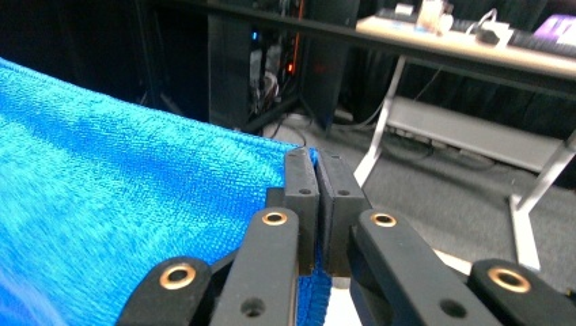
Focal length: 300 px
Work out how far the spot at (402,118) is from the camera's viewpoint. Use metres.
1.47 m.
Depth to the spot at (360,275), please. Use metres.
0.07 m.
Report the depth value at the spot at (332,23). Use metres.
1.45 m.
